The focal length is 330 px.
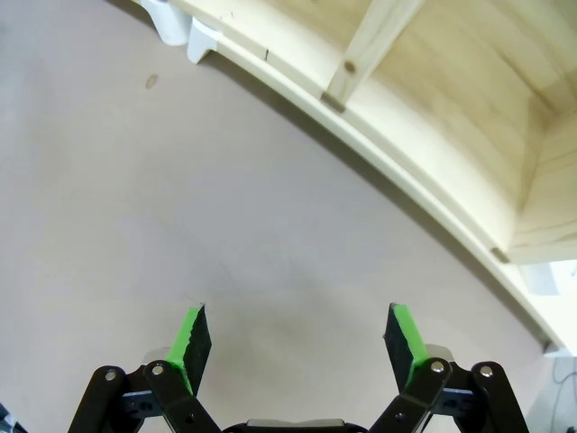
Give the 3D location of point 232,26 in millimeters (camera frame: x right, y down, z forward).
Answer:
(-44, -155, 221)

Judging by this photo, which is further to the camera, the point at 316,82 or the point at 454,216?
the point at 454,216

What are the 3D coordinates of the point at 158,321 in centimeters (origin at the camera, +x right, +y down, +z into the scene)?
(-10.7, 8.0, 24.6)

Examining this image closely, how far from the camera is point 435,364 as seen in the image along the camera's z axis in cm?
9.0

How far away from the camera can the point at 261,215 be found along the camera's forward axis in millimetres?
272

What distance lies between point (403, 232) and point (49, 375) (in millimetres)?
359

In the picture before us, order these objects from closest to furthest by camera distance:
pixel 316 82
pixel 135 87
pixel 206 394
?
pixel 316 82, pixel 206 394, pixel 135 87

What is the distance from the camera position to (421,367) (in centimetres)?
9.0

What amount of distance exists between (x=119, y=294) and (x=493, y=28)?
16.71 inches

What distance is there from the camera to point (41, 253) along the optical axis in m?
0.233

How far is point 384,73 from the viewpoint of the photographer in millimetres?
234

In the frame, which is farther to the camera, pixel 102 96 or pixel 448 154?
pixel 102 96

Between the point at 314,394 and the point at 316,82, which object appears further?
the point at 314,394

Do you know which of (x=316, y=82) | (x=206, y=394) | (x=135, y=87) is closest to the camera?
(x=316, y=82)

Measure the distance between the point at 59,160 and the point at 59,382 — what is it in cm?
20.6

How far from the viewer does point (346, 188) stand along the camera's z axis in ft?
0.944

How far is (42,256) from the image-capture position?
0.765 feet

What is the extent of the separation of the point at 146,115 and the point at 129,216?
3.65 inches

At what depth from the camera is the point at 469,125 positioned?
244mm

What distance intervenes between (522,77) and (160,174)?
0.372 metres

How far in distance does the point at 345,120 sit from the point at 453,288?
195mm

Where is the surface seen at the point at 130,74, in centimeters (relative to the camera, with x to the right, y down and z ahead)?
(-15.5, -14.6, 27.0)

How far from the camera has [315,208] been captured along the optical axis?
11.04 inches
